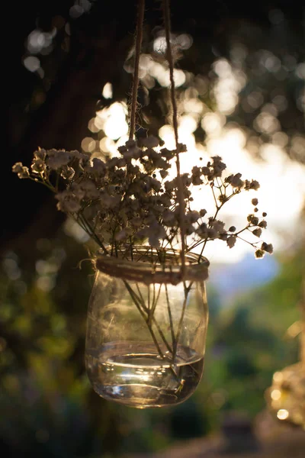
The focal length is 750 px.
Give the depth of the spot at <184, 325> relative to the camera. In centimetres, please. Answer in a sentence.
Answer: The spot at <184, 325> has a depth from the camera of 49.8 centimetres.
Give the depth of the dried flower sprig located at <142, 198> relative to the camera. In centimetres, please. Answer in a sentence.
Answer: The dried flower sprig located at <142, 198> has a depth from the camera of 50.5 centimetres.
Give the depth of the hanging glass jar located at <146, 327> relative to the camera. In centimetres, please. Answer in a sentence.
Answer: The hanging glass jar located at <146, 327> has a depth from the camera of 50.1 centimetres.
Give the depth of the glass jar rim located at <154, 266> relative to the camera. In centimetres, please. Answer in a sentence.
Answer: The glass jar rim located at <154, 266> has a depth from the camera of 47.4 centimetres.
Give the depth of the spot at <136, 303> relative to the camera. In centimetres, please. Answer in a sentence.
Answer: The spot at <136, 303> has a depth from the camera of 49.1 centimetres.
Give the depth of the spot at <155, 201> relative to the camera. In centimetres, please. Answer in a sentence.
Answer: The spot at <155, 201> has a depth from the camera of 50.5 centimetres.
